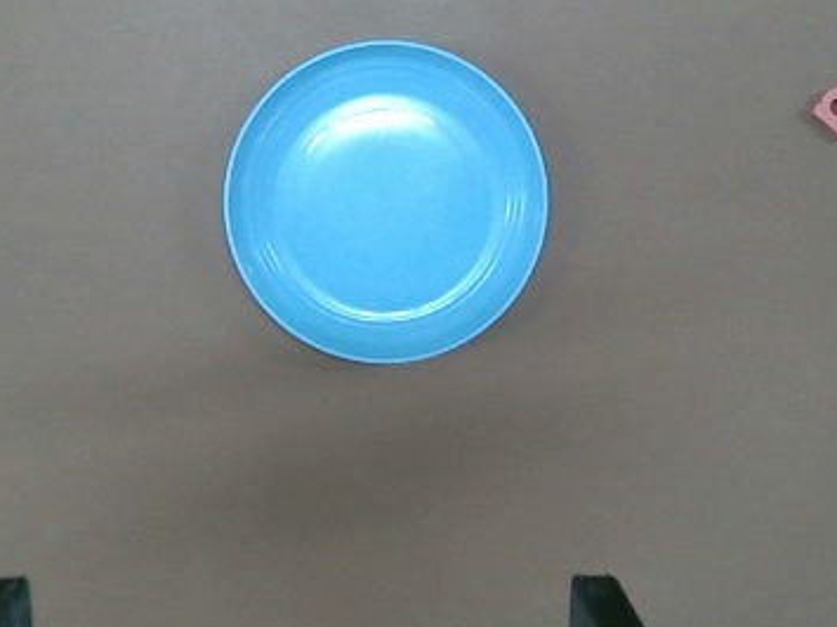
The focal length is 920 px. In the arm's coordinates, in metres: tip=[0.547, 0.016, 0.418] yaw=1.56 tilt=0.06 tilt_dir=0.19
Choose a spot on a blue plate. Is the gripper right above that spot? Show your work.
Blue plate: pixel (387, 175)
Going straight down, the gripper lands at: (336, 250)
Error right in the picture ≈ 0.034 m
Error up in the picture ≈ 0.046 m
Picture right, in the arm's axes = (cos(yaw), sin(yaw)) = (cos(1.56), sin(1.56)) = (0.011, 1.000)
Picture up, in the arm's axes = (-sin(yaw), cos(yaw)) = (-1.000, 0.011)
Move = error right · picture right + error up · picture up = 0.034 · (0.011, 1.000) + 0.046 · (-1.000, 0.011) = (-0.046, 0.035) m
Target = tip + move = (0.547, 0.016) + (-0.046, 0.035) = (0.501, 0.051) m
Distance to move = √((-0.046)² + 0.035²) = 0.058 m
Lined up (within 0.02 m)? 0.058 ≥ 0.02, so no
